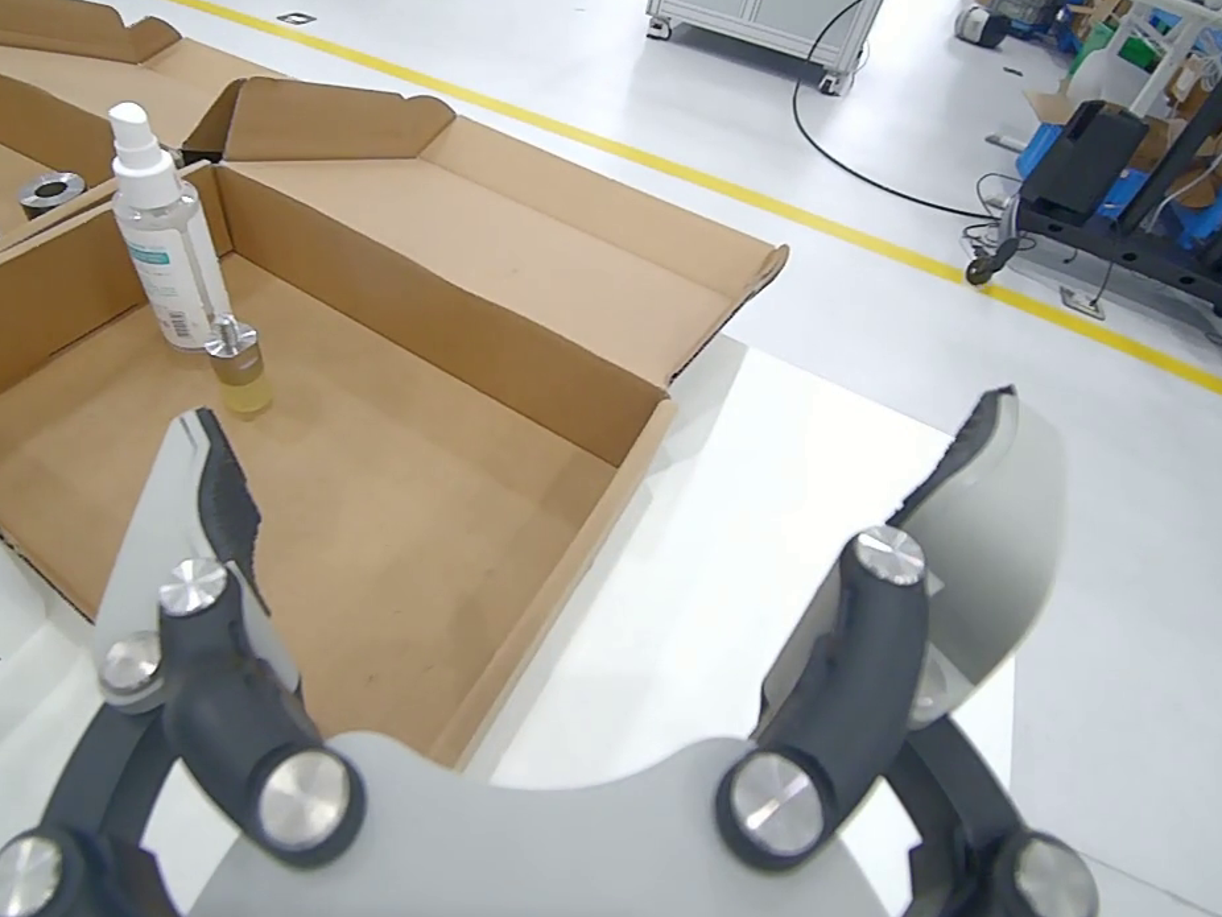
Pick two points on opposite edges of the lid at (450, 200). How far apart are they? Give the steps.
Actual span ≈ 35.4 cm
Endpoints: (233, 108), (727, 319)
Apparent span = √((727 − 233)² + (319 − 108)²) = 537 px
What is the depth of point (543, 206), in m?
0.537
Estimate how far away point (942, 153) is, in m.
2.333
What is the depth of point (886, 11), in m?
3.814
